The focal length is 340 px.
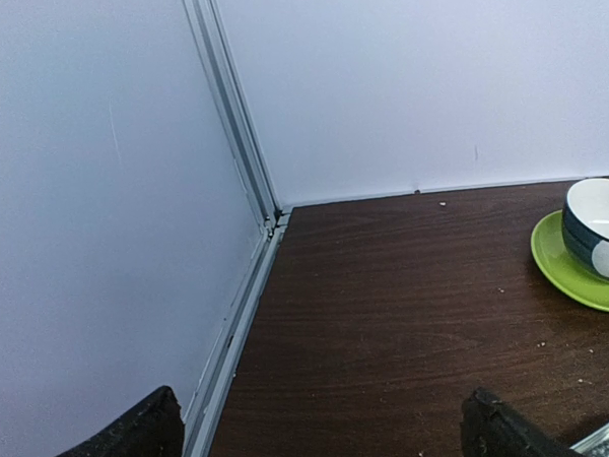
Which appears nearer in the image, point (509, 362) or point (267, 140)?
point (509, 362)

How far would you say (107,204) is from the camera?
0.760ft

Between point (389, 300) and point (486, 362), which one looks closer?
point (486, 362)

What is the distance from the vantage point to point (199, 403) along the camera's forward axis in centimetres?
26.4

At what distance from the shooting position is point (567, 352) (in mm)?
196

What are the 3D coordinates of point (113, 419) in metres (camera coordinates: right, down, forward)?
(-0.139, 0.136, 0.193)

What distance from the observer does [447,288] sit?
0.291 meters

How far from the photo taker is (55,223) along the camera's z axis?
0.183 m

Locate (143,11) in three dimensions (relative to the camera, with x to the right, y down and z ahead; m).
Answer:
(-0.166, -0.221, 0.276)

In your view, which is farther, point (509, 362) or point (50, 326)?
point (509, 362)

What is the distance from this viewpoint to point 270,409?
0.765 ft

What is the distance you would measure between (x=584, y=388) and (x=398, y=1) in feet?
1.437

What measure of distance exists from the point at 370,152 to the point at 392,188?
2.44 inches

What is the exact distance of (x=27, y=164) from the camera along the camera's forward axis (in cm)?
16.3

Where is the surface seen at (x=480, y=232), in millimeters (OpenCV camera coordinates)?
(194, 3, 343)

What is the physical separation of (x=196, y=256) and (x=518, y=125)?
440mm

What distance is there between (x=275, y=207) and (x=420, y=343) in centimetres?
33.4

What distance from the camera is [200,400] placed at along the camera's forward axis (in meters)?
0.266

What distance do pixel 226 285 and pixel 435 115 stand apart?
34.2 cm

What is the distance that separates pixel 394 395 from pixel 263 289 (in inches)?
7.24

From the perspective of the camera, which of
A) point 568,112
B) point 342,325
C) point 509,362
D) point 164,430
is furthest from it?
point 568,112

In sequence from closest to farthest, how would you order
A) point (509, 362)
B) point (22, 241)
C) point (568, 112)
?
1. point (22, 241)
2. point (509, 362)
3. point (568, 112)

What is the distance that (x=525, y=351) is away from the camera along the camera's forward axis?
0.212 metres
